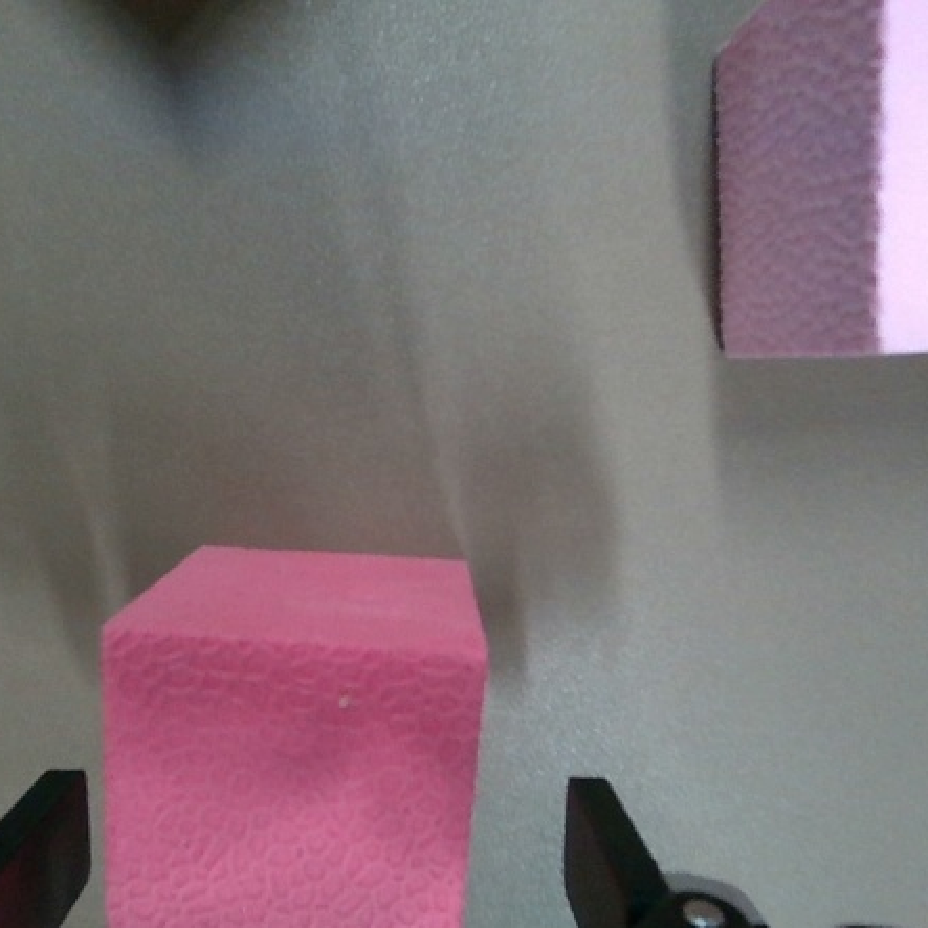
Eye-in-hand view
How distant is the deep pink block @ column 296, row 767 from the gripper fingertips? 45 millimeters
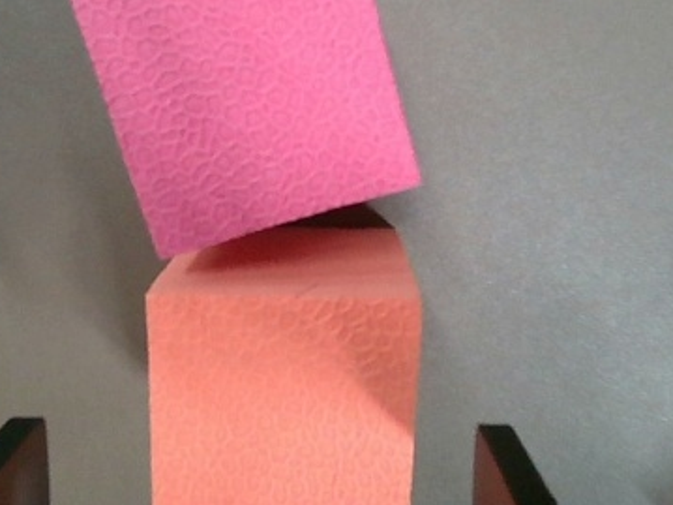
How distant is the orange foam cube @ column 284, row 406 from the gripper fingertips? 16 millimeters
